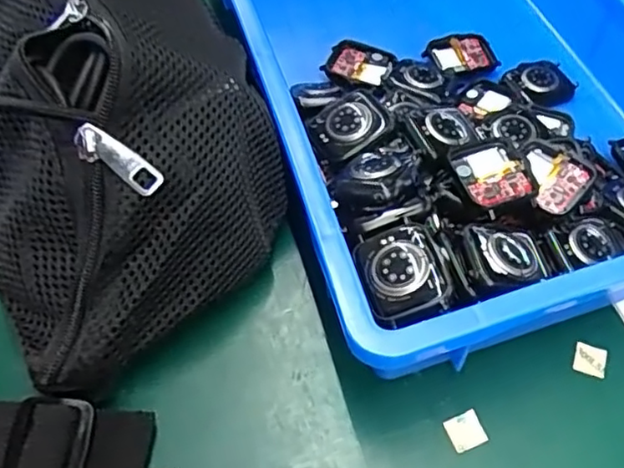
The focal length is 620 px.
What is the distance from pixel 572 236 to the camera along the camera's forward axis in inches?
11.31

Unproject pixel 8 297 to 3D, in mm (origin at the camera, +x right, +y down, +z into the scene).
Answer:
(-131, 28, 300)

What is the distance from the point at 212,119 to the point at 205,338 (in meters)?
0.11

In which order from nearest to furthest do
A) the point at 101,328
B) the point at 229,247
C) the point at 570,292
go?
the point at 570,292
the point at 101,328
the point at 229,247

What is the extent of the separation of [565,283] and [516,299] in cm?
2.4

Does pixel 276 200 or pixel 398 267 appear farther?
pixel 276 200

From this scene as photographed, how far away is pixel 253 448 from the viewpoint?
280 millimetres

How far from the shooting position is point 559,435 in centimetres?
27.4

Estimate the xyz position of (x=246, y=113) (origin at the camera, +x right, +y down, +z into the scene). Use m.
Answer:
(-0.030, -0.058, 0.303)

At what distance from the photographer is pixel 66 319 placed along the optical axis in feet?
0.93

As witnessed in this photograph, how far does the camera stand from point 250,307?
0.32 metres

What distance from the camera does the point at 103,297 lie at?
278mm

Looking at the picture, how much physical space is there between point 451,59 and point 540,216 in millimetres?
155

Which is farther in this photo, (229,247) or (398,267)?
(229,247)

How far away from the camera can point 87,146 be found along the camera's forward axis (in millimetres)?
266

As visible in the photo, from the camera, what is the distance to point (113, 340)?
0.28 metres

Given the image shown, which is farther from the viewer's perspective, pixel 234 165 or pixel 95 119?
pixel 234 165

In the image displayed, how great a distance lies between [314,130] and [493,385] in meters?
0.16

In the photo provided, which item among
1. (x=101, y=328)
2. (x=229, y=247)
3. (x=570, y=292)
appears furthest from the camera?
(x=229, y=247)

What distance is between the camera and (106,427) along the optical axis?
28.0 centimetres

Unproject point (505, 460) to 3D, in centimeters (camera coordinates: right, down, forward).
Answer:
(8.7, 10.2, 26.9)

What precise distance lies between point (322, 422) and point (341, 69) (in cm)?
22.6
